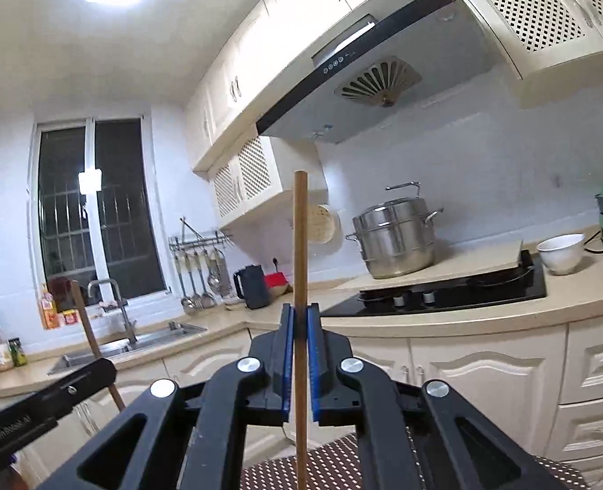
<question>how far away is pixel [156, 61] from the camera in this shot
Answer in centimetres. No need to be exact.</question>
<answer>126</answer>
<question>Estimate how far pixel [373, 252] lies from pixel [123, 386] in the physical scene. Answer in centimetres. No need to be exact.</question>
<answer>109</answer>
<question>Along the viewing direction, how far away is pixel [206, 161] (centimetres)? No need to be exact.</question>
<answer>170</answer>
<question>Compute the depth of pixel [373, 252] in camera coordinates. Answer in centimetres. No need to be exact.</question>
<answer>92</answer>
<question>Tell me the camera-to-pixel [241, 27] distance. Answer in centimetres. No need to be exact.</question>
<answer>114</answer>
